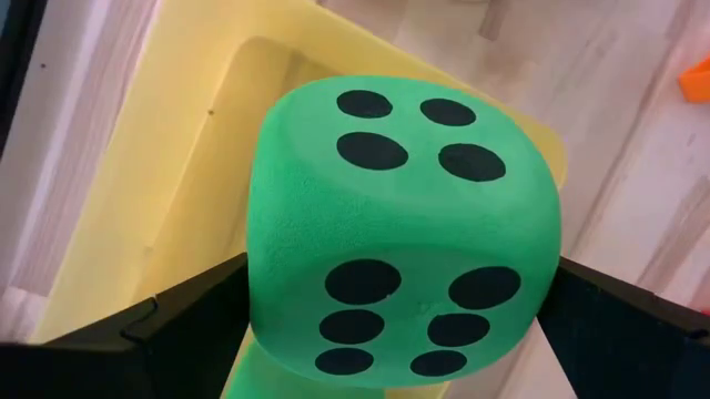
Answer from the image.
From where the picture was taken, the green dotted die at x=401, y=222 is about 75 mm away.
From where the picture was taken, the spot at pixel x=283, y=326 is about 87 mm away.
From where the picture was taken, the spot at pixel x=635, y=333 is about 68 mm away.
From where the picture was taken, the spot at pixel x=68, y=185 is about 211 mm away.
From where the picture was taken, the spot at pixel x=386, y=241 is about 75 mm away.
